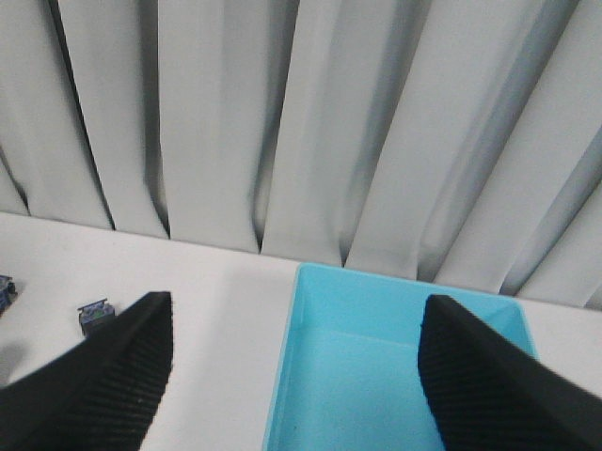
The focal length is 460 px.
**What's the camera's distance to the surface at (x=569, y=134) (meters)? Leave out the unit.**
0.444

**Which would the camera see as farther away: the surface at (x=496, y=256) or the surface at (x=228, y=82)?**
surface at (x=496, y=256)

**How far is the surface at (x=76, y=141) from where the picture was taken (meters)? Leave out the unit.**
0.539

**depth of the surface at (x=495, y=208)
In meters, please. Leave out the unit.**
0.522

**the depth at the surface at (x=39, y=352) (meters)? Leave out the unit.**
0.496

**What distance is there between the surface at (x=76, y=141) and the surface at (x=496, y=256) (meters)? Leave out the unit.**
0.514

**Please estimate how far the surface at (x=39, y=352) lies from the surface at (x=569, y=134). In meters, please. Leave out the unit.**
0.580

